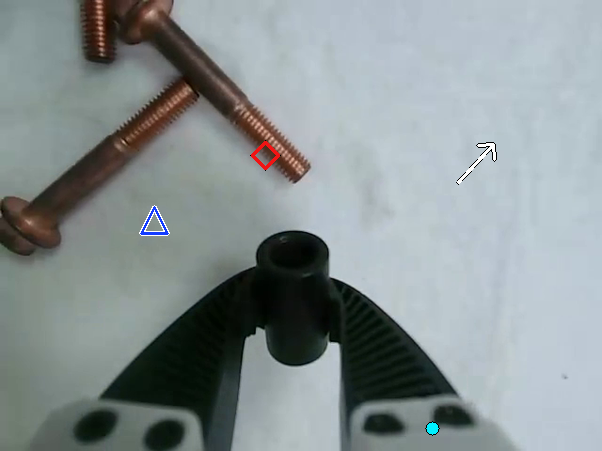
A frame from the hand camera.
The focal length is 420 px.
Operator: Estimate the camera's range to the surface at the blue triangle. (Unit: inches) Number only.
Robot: 5.7
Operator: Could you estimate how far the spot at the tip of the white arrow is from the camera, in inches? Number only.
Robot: 5.7
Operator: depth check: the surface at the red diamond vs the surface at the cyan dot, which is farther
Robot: surface at the red diamond
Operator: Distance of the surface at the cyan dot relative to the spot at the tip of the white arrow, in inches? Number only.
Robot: 4.1
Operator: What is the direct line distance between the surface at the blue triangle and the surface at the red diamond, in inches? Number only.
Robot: 1.7
